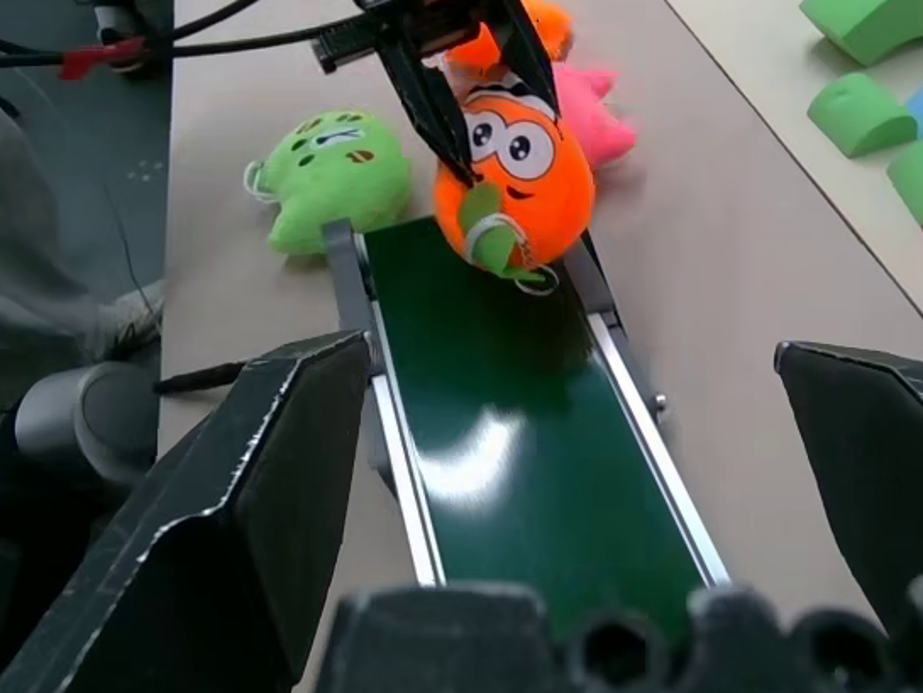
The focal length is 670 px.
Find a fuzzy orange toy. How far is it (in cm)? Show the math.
Location: (527, 209)
Opposite edges: (455, 248), (561, 121)
Span in the image = sqrt((561 - 455)**2 + (248 - 121)**2) = 165 px
Actual span ~ 6.4 cm
Depth = focal length * actual span / span in the image = 670 * 6.4 / 165 = 26.0 cm
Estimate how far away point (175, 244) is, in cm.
40.1
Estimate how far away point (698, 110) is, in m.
0.453
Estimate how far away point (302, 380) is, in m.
0.072
